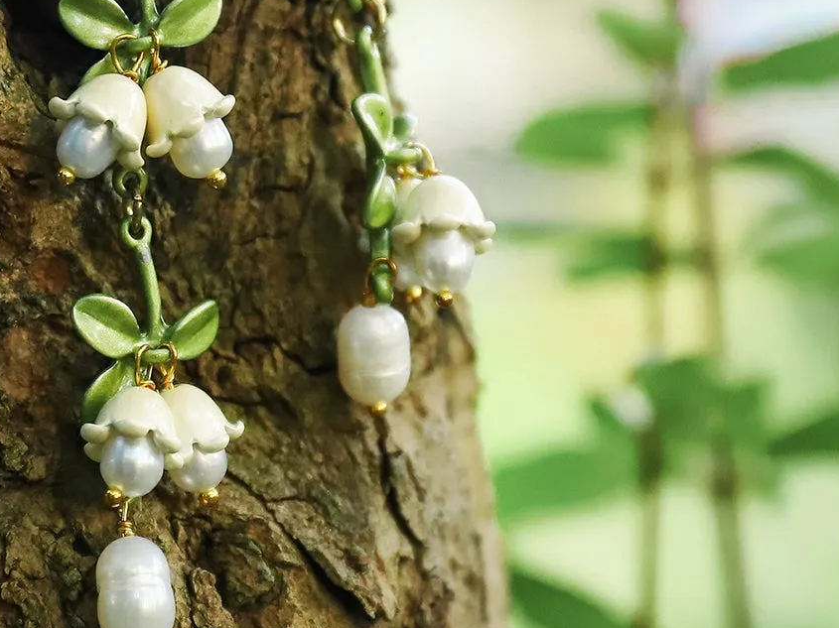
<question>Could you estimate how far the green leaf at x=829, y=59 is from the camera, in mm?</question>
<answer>I'd estimate 237 millimeters.</answer>
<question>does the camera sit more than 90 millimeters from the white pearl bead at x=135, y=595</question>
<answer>Yep.</answer>
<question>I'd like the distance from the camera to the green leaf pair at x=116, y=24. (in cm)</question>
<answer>Its depth is about 18.3 centimeters.</answer>
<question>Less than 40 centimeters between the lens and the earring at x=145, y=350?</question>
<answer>Yep.</answer>
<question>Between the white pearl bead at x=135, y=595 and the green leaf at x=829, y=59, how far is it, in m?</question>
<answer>Looks like 0.112 meters.</answer>
